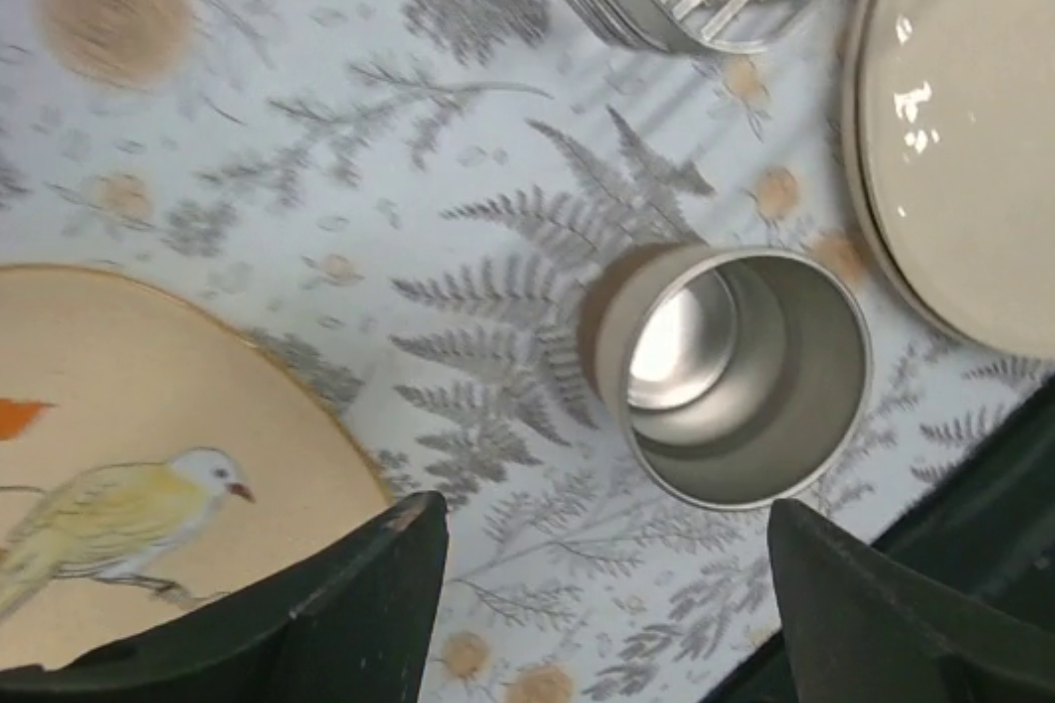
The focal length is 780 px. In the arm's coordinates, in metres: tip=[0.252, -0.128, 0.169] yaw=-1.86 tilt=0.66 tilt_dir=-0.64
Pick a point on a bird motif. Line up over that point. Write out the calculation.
Bird motif: pixel (104, 525)
Going straight down, the gripper lands at: (506, 367)
Error right in the image ~ -0.138 m
Error up in the image ~ -0.045 m
Image right, in the arm's axes = (cos(yaw), sin(yaw)) = (cos(-1.86), sin(-1.86)) = (-0.285, -0.958)
Image up, in the arm's axes = (-sin(yaw), cos(yaw)) = (0.958, -0.285)
Move = error right * image right + error up * image up = -0.138 * (-0.285, -0.958) + (-0.045) * (0.958, -0.285) = (-0.004, 0.145) m
Target = tip + move = (0.252, -0.128) + (-0.004, 0.145) = (0.248, 0.017) m
Length of the move = sqrt((-0.004)**2 + 0.145**2) = 0.145 m
Lined up to begin with (within 0.02 m)? 0.145 >= 0.02, so no
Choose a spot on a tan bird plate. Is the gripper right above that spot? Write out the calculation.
Tan bird plate: pixel (165, 469)
Going straight down, the gripper lands at: (506, 367)
Error right in the image ~ -0.116 m
Error up in the image ~ -0.027 m
Image right, in the arm's axes = (cos(yaw), sin(yaw)) = (cos(-1.86), sin(-1.86)) = (-0.285, -0.958)
Image up, in the arm's axes = (-sin(yaw), cos(yaw)) = (0.958, -0.285)
Move = error right * image right + error up * image up = -0.116 * (-0.285, -0.958) + (-0.027) * (0.958, -0.285) = (0.007, 0.119) m
Target = tip + move = (0.252, -0.128) + (0.007, 0.119) = (0.259, -0.009) m
Length of the move = sqrt(0.007**2 + 0.119**2) = 0.119 m
Lined up (within 0.02 m)? 0.119 >= 0.02, so no
